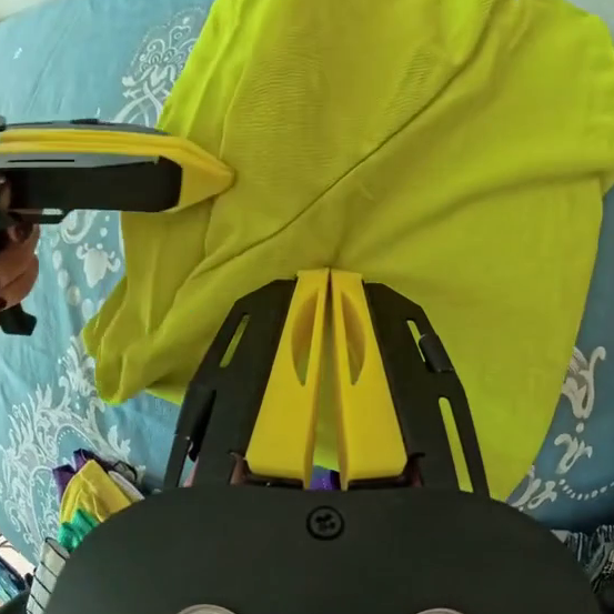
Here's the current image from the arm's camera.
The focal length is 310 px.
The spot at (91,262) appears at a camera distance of 37.7 centimetres.
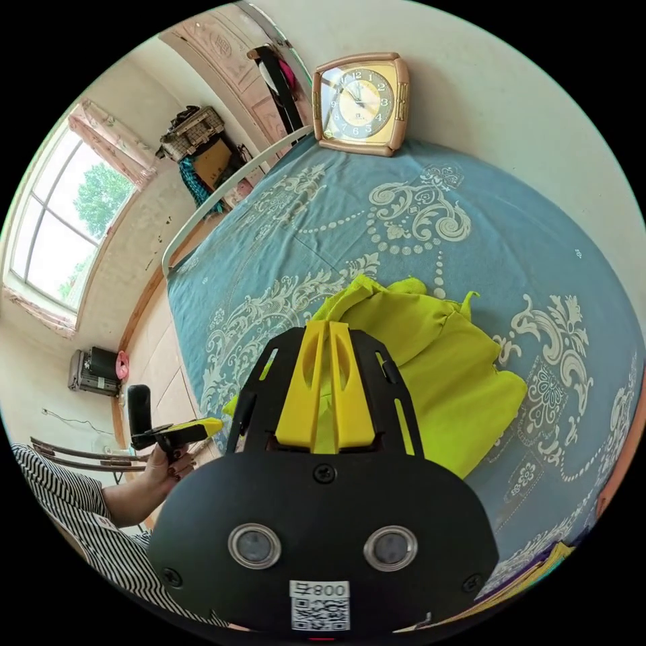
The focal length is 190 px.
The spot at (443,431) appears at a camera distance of 30.1 centimetres.
